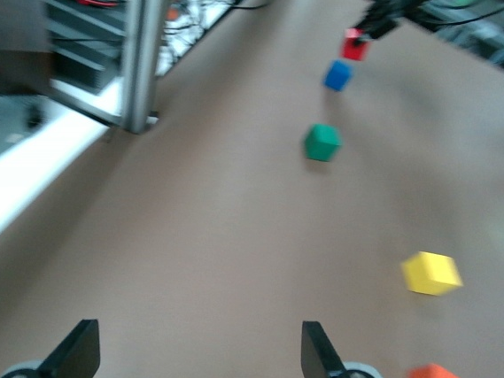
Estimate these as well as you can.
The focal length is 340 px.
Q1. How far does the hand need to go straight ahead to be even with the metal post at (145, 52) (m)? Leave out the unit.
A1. 0.299

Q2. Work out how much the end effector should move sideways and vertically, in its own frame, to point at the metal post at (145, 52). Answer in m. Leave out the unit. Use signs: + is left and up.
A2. [0.091, 0.226]

